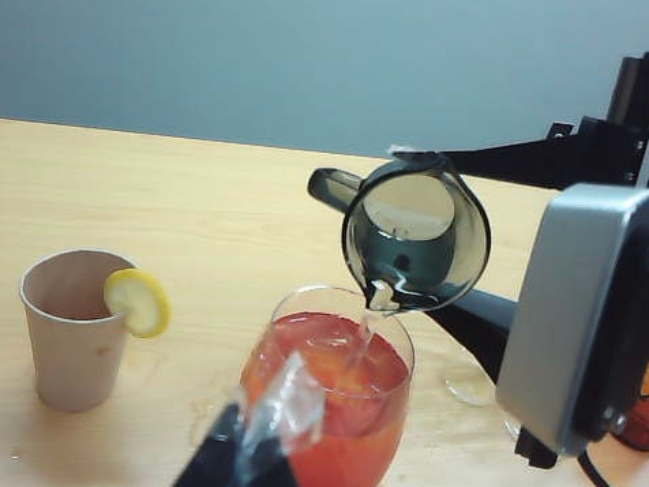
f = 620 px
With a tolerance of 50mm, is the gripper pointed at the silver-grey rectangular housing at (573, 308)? No.
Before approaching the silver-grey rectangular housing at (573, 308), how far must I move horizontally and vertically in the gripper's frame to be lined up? Right by 0.078m; down by 0.028m.
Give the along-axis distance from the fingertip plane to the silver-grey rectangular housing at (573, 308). Approx. 0.062m.
